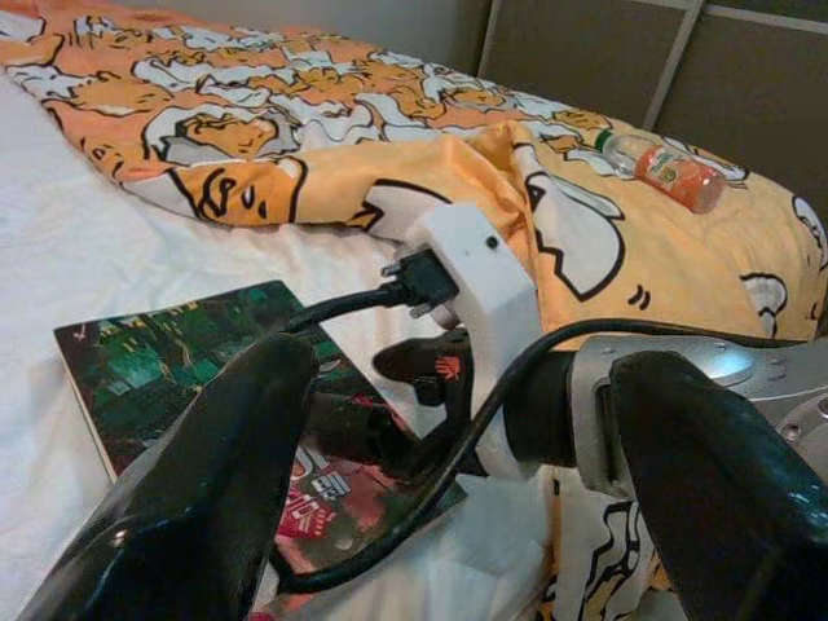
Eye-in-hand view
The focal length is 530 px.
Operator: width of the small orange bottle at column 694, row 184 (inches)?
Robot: ~2.1in
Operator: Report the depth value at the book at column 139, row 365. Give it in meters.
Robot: ~0.291m
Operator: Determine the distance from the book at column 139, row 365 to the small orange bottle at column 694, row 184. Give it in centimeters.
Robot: ~61.4cm
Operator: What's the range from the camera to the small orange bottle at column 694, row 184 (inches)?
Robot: ~24.7in
